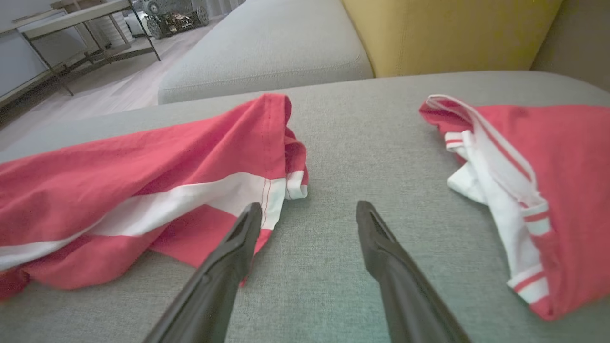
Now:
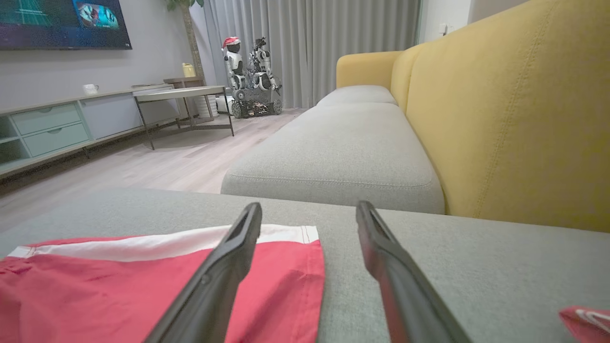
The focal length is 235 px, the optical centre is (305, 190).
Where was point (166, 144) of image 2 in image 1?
[85, 86]
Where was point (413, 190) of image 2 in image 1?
[342, 68]
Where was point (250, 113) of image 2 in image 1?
[173, 29]
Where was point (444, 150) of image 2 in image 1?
[370, 25]
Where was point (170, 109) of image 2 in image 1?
[73, 42]
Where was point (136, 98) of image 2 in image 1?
[25, 35]
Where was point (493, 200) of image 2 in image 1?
[407, 62]
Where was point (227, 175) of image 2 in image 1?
[160, 90]
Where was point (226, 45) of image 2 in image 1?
out of view
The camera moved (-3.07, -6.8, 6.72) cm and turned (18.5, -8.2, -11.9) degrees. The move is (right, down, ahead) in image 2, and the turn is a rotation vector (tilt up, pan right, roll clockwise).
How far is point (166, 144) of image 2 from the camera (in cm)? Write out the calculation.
In image 1: (85, 86)
Lens distortion: too large to triangulate
Depth by eye ≈ 221.2 cm
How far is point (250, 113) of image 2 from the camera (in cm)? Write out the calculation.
In image 1: (173, 29)
Lens distortion: small
With the camera's turn undone = (173, 29) rotated by (-18.5, 8.2, 11.9) degrees = (251, 113)
Disparity in x = 251 - 250 = 1 px, too small to triangulate
Depth by eye ≈ 324.7 cm
